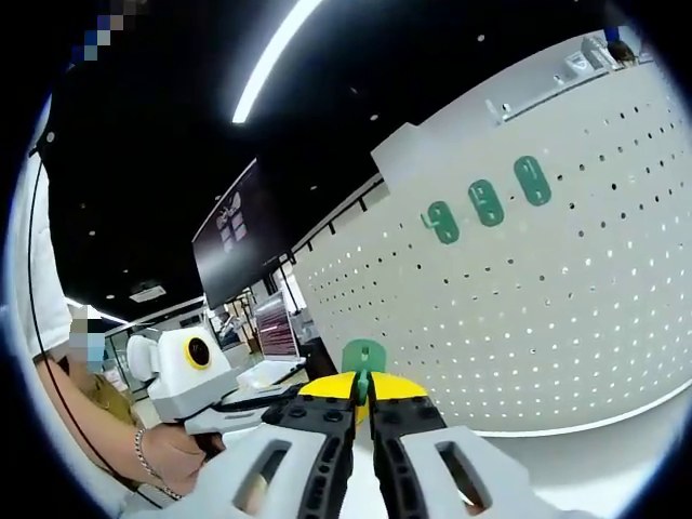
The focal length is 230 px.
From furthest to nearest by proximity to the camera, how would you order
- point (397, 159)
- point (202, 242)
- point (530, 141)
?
point (397, 159)
point (202, 242)
point (530, 141)

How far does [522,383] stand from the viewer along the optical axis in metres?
0.190

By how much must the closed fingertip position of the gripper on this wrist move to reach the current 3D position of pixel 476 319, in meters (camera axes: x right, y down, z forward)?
(0.117, 0.003, 0.095)

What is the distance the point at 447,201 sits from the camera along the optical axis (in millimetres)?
213

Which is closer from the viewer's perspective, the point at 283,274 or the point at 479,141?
the point at 479,141

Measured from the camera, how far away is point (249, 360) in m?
3.866

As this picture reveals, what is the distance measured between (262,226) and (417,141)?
8.483 ft

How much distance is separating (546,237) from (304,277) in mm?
409

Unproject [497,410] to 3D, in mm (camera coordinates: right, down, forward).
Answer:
(185, 193, 218)

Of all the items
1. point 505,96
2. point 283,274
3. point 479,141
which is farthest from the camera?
point 283,274

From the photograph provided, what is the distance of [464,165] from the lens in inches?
7.43

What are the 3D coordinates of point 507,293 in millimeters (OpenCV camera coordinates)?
(147, 27, 191)

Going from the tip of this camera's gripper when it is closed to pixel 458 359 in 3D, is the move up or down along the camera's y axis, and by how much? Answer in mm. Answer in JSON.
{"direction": "down", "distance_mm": 61}

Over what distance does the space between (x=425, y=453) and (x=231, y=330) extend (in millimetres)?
5154

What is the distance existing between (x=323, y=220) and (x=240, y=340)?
10.397 feet

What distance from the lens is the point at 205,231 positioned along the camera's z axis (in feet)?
2.690

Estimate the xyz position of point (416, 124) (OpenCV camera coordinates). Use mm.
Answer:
(788, -1918, 2620)

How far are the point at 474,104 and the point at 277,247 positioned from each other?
275.5 cm

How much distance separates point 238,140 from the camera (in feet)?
6.447

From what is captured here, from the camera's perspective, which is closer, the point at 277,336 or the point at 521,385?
the point at 521,385

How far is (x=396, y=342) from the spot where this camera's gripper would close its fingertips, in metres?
0.202

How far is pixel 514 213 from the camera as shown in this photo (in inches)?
6.65

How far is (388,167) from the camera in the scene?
2.854 meters

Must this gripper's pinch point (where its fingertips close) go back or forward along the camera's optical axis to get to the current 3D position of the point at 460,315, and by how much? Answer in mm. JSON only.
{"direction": "forward", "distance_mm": 108}

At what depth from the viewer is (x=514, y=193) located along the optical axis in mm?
163

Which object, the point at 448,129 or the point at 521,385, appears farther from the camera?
the point at 448,129

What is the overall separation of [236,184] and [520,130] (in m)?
0.803
